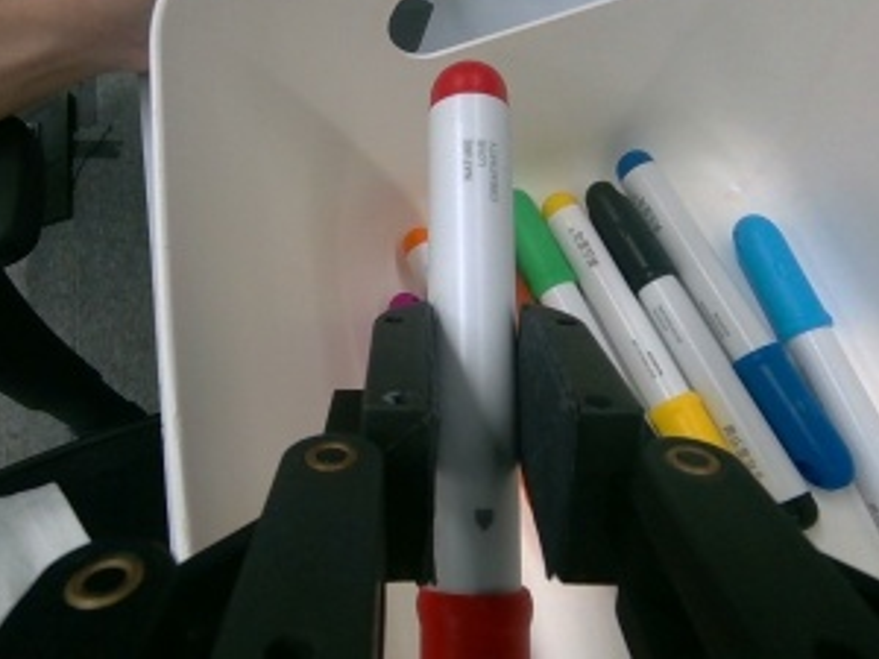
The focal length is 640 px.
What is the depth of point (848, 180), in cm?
20.2
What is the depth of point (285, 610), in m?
0.050
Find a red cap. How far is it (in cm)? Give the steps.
Location: (473, 625)
Edge pixels: (420, 623), (528, 623)
Apparent size = 528 - 420 = 108 px
True size ≈ 1.6 cm
Depth = focal length · true size / apparent size = 640 · 1.6 / 108 = 9.5 cm
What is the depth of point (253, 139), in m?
0.164
